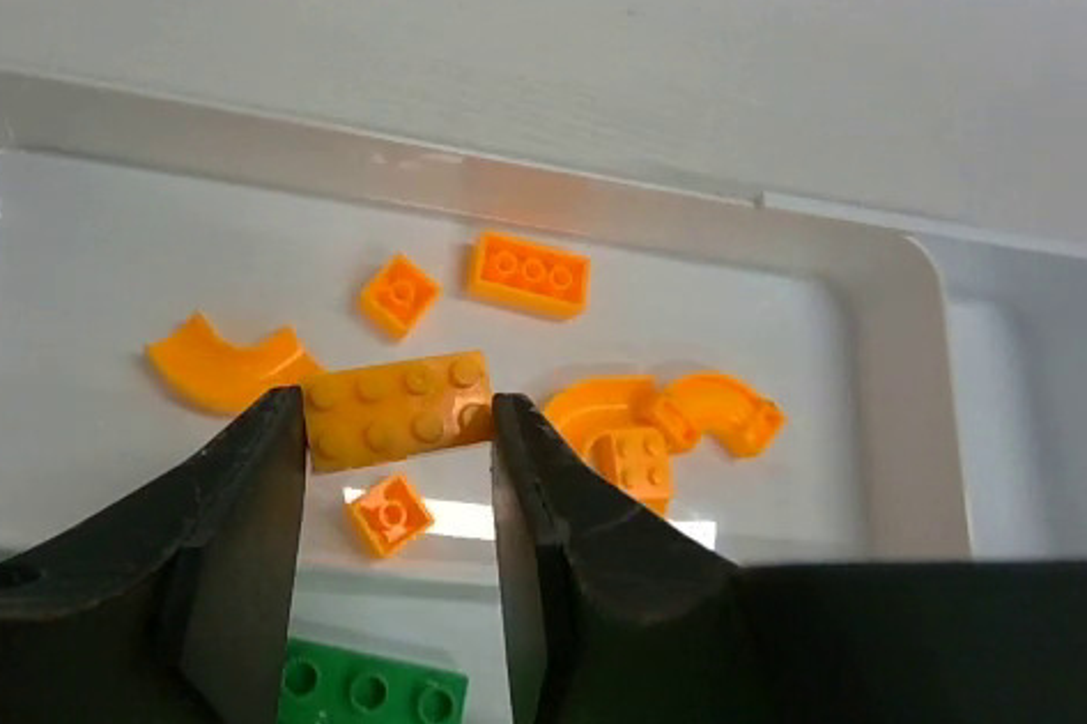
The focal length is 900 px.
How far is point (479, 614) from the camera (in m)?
0.22
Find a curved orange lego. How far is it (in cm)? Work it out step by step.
Pixel: (210, 371)
Endpoints: (171, 385), (291, 326)
Apparent span = sqrt((291 - 171)**2 + (385 - 326)**2) = 134 px
Real span ~ 3.2 cm
Distance = focal length * real span / apparent span = 900 * 3.2 / 134 = 21.5 cm
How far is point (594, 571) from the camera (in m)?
0.08
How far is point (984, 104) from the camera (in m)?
0.33
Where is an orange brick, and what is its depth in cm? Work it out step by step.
Pixel: (522, 276)
Endpoints: (473, 261), (586, 292)
Apparent span = sqrt((586 - 473)**2 + (292 - 261)**2) = 117 px
Real span ~ 3.3 cm
Distance = focal length * real span / apparent span = 900 * 3.3 / 117 = 25.4 cm
